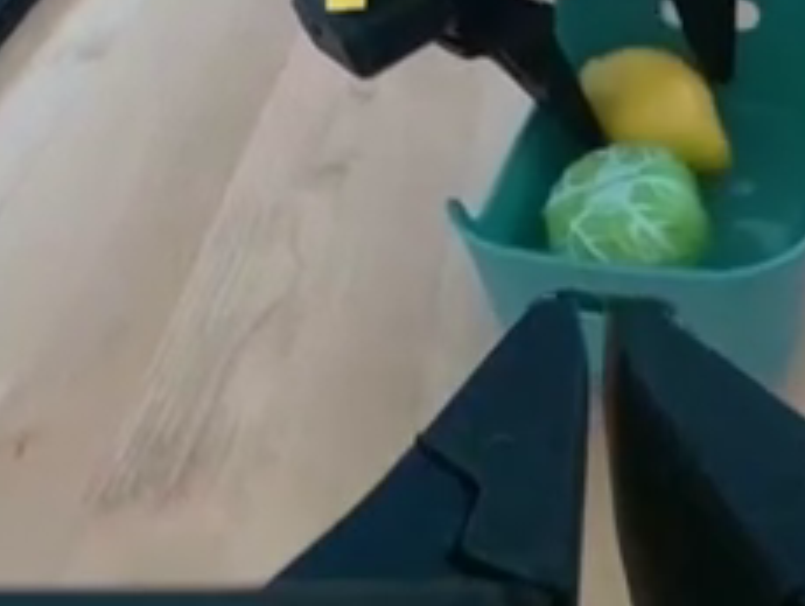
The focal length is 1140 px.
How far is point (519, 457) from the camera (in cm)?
7.3
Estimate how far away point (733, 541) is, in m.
0.068
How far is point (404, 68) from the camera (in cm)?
48.4
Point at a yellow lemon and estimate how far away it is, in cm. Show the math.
Location: (645, 89)
Opposite edges: (607, 133), (712, 95)
Apparent span = √((712 - 607)² + (133 - 95)²) = 112 px
Real span ≈ 3.7 cm
Distance = focal length · real span / apparent span = 1140 · 3.7 / 112 = 37.7 cm
